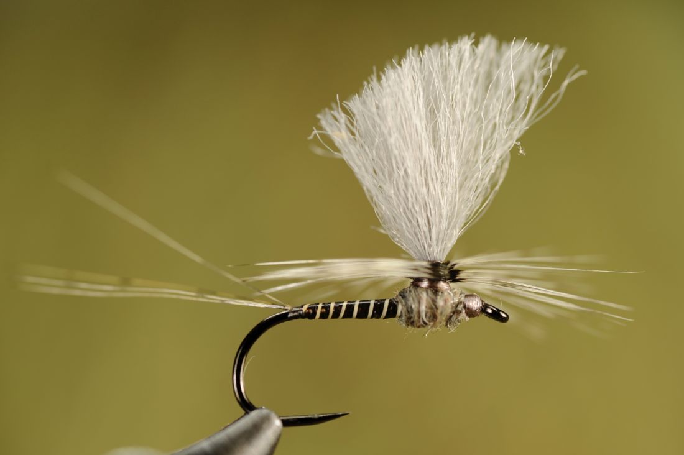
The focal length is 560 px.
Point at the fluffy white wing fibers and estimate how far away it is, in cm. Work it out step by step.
Pixel: (441, 134)
Opposite edges: (371, 202), (531, 43)
Apparent span = sqrt((531 - 371)^2 + (202 - 43)^2) = 226 px
Physical span: about 1.0 cm
Depth = focal length * physical span / apparent span = 560 * 1.0 / 226 = 2.5 cm
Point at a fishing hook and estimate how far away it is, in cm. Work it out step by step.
Pixel: (316, 314)
Opposite edges: (232, 373), (483, 301)
Apparent span = sqrt((483 - 232)^2 + (373 - 301)^2) = 261 px
Physical span: about 1.1 cm
Depth = focal length * physical span / apparent span = 560 * 1.1 / 261 = 2.4 cm
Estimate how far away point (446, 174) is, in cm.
2.5
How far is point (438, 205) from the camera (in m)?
0.025
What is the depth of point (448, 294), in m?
0.024
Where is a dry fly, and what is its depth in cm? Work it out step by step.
Pixel: (413, 196)
Opposite edges: (32, 290), (581, 73)
Apparent span = sqrt((581 - 32)^2 + (290 - 73)^2) = 590 px
Physical span: about 2.6 cm
Depth = focal length * physical span / apparent span = 560 * 2.6 / 590 = 2.5 cm
